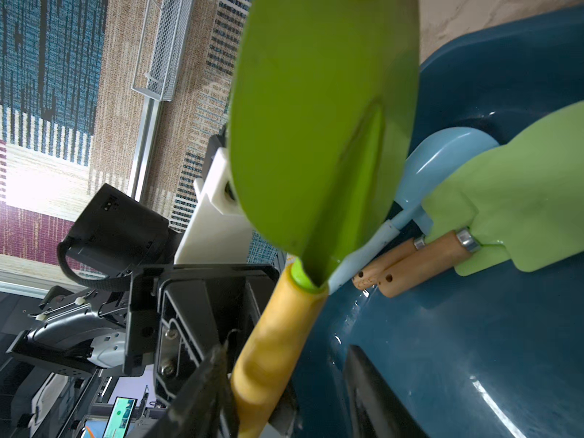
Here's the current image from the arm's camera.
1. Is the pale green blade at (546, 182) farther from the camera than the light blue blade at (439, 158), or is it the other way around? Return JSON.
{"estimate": "light blue blade"}
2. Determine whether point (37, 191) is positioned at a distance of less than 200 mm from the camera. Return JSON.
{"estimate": false}
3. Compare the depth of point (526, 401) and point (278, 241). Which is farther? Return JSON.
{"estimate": "point (526, 401)"}
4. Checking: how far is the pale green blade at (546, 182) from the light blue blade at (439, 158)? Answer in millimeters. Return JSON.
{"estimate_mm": 78}
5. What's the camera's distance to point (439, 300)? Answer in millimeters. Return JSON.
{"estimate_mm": 218}
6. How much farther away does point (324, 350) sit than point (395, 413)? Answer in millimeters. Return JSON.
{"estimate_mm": 267}
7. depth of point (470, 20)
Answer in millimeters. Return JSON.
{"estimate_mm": 268}
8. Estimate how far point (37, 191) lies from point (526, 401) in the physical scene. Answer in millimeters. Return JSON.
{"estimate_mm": 860}
